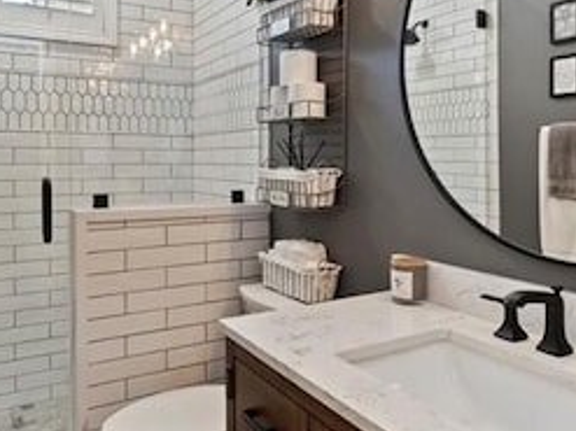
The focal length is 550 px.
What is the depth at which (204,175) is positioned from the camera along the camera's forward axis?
109 inches

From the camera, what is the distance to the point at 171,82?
2.70 metres

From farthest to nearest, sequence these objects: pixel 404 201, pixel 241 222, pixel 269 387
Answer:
pixel 241 222
pixel 404 201
pixel 269 387

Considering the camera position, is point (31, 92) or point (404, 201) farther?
point (31, 92)

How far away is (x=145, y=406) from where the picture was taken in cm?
193

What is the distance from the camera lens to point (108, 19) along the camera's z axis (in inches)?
102

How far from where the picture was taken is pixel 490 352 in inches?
50.0

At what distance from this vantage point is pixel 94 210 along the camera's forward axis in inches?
79.3

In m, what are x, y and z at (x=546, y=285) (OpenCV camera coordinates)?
(0.61, 0.16, 1.31)

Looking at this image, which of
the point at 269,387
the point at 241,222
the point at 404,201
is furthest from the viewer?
the point at 241,222

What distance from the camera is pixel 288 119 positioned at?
205 cm

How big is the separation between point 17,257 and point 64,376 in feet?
2.04

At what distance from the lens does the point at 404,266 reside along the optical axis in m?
1.59

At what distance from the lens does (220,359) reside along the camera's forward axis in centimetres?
227

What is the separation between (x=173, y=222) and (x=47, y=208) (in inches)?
28.2

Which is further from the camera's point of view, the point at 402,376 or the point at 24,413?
the point at 24,413

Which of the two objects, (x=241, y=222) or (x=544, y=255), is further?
(x=241, y=222)

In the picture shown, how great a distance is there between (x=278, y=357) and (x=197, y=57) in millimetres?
1997

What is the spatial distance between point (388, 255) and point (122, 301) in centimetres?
99

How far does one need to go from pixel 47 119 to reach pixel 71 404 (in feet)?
3.97

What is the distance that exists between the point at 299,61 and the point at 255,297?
909 mm

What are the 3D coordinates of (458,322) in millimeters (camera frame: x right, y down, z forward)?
(430, 262, 1424)

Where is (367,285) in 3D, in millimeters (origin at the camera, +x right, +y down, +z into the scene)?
(266, 224, 1881)
